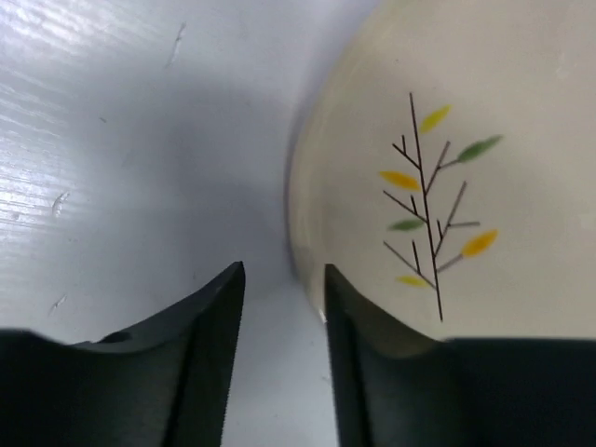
Q: Which one's nearer, the thin dark sprig or the spot at (581, 291)? Tell me briefly.
A: The thin dark sprig is closer.
Q: Guess how far the spot at (284, 377) is from the lens. Tell me briefly.
A: 194mm, roughly.
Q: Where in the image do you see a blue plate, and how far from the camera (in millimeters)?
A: I can't see the blue plate here.
Q: Estimate the distance that separates the spot at (453, 264) and the spot at (377, 152). Tell me briefly.
A: Straight line: 69mm.
